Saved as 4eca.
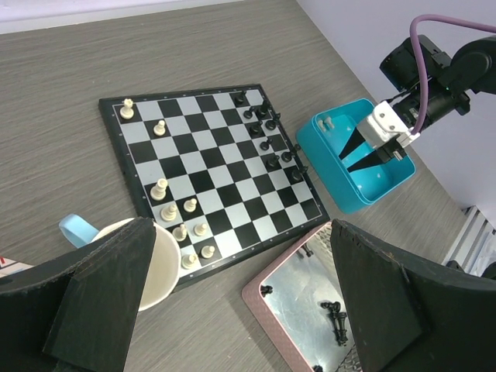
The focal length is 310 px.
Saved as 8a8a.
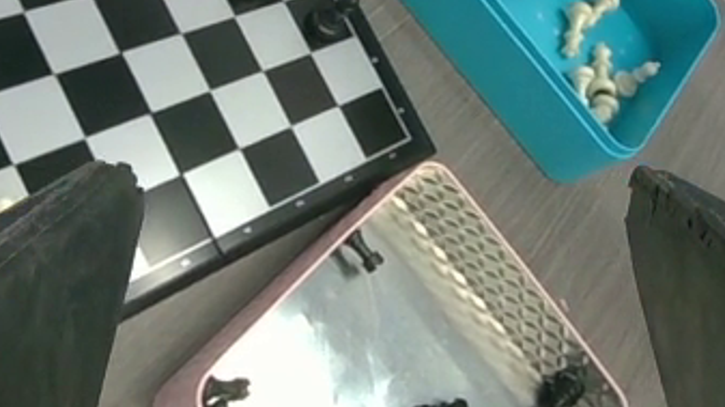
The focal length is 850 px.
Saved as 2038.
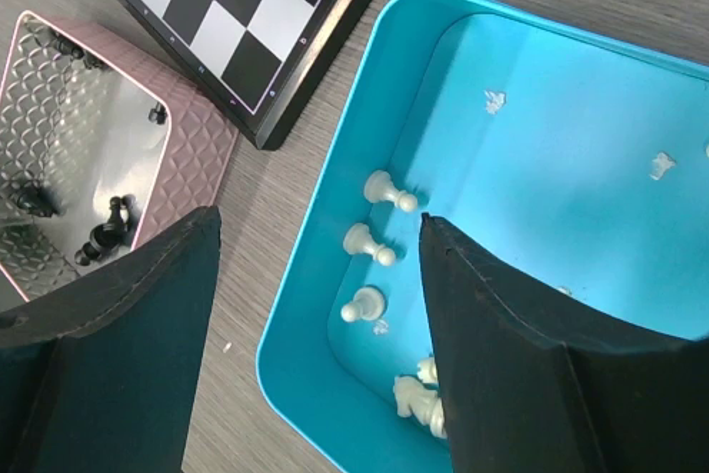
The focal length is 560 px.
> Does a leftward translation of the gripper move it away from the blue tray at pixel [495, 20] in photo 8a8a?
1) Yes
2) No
1
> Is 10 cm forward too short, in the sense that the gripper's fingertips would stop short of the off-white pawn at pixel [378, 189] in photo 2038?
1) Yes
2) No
2
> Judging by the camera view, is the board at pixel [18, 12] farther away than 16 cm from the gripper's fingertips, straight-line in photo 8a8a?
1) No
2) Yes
2
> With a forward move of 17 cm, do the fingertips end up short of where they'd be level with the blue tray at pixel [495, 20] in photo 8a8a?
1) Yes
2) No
1
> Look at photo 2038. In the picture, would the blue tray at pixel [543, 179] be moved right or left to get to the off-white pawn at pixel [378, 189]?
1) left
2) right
1
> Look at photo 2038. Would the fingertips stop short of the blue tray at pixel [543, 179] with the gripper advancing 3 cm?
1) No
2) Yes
2
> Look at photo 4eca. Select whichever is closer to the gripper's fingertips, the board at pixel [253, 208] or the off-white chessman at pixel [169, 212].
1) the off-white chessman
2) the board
1
